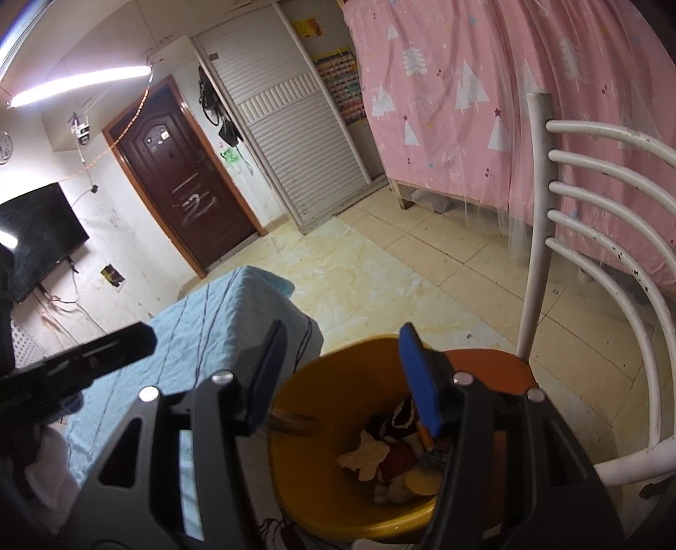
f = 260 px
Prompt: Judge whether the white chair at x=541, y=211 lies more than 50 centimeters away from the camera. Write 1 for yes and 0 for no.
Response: 0

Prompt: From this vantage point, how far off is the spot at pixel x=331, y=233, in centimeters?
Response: approximately 203.0 centimeters

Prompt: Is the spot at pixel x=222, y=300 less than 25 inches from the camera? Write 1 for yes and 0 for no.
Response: 1

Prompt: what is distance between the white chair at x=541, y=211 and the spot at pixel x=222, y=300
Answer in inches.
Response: approximately 15.9 inches

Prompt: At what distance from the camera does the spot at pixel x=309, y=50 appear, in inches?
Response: approximately 62.3 inches

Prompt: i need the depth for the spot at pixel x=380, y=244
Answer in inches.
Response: approximately 63.9 inches

